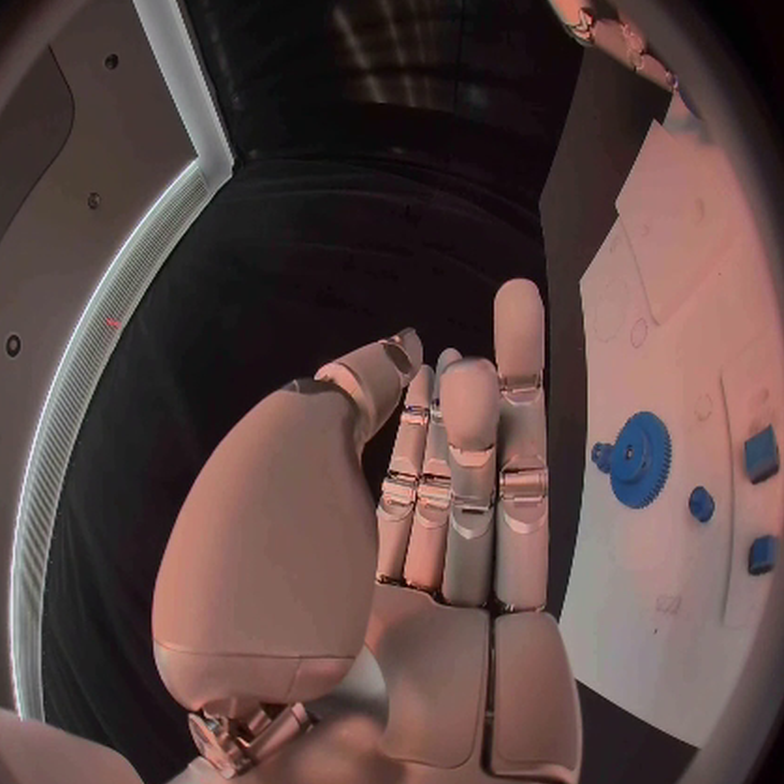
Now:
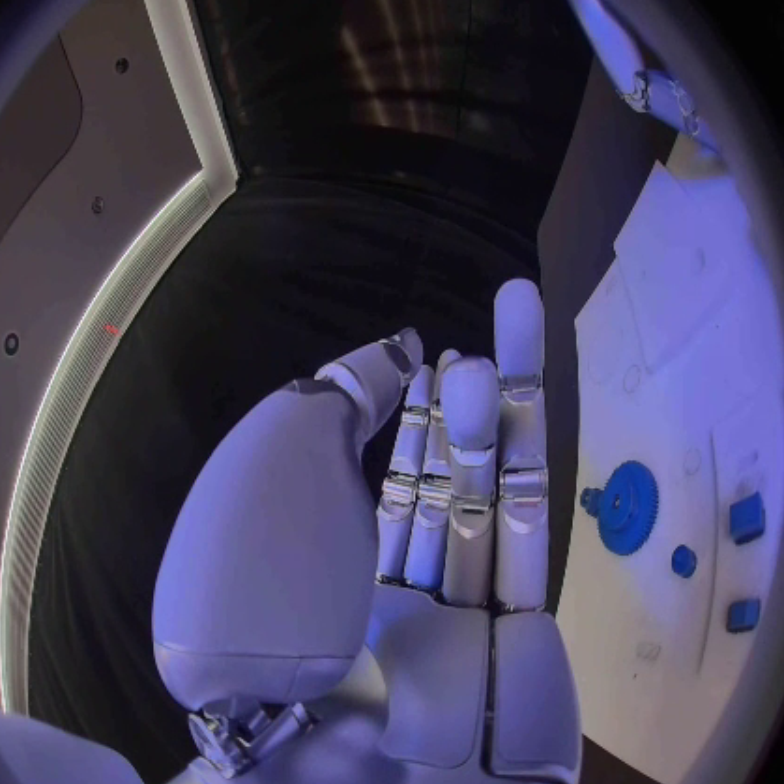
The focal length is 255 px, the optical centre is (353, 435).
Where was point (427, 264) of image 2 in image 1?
[429, 238]
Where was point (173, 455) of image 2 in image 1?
[180, 442]
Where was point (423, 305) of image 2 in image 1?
[426, 278]
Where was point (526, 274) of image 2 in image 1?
[529, 244]
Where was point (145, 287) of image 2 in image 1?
[145, 279]
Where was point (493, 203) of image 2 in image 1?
[493, 175]
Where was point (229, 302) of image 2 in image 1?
[230, 286]
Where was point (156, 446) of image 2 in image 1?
[163, 434]
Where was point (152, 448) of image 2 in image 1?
[159, 436]
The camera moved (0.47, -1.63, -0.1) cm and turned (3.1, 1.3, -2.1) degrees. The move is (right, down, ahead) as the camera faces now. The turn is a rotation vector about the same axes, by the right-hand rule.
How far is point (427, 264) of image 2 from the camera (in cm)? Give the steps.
Match in image 1: (429, 238)
Lens distortion: too large to triangulate
Depth by eye ~ 76.6 cm
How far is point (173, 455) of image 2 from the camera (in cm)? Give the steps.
Match in image 1: (180, 442)
Lens distortion: too large to triangulate
Depth by eye ~ 67.9 cm
